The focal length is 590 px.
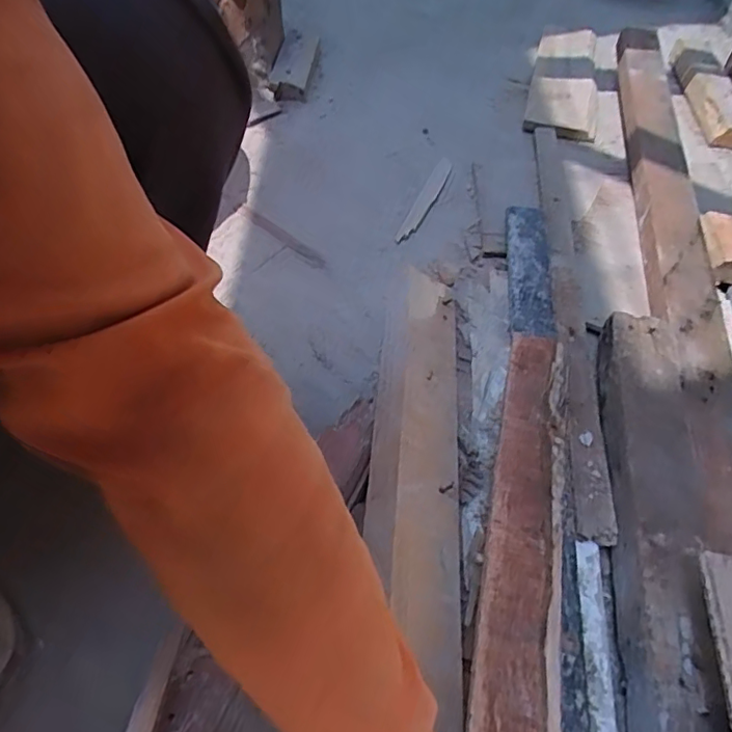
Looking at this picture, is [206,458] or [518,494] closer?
[206,458]

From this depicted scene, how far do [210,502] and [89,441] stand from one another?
47 millimetres

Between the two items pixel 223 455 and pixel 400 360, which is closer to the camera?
pixel 223 455

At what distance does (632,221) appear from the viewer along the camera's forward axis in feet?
2.230

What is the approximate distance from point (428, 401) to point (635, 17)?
982mm

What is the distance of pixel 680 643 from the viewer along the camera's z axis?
385 millimetres

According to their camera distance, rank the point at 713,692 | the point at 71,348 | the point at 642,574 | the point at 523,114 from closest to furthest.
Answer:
the point at 71,348, the point at 713,692, the point at 642,574, the point at 523,114

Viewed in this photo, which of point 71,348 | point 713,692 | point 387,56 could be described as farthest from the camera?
point 387,56

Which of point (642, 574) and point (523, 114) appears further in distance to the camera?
point (523, 114)

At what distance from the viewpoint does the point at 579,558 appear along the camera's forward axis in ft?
1.484

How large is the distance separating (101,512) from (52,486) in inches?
1.51

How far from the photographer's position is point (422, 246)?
703mm

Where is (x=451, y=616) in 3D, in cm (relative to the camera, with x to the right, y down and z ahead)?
(5.8, 17.1, 40.2)

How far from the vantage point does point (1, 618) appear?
1.375 ft

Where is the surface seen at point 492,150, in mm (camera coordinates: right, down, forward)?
(184, -313, 841)

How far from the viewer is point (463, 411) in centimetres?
54.1

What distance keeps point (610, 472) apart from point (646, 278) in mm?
253

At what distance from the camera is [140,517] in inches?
8.73

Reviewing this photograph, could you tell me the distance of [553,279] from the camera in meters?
0.632

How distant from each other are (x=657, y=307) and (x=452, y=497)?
0.988 feet

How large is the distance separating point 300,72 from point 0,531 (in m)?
0.789

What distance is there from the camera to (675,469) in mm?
454

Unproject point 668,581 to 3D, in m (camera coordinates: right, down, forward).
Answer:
(0.211, 0.151, 0.409)
